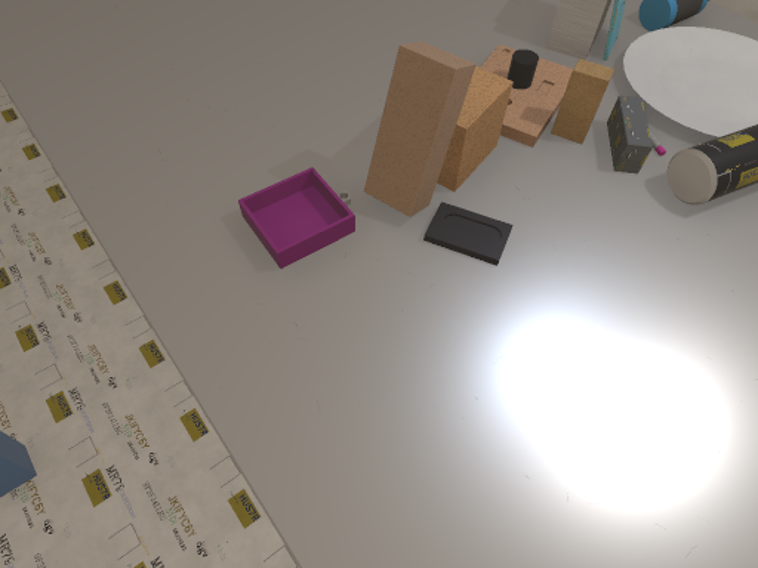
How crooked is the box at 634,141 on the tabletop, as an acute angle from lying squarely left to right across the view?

82°

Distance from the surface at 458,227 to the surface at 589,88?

0.234 meters

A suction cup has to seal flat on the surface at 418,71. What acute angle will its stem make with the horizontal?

21°

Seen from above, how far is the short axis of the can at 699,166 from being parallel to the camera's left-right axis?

64°

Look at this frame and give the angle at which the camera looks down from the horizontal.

55°

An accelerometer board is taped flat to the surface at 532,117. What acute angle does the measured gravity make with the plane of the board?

90°

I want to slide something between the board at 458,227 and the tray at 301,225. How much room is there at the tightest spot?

0.077 meters

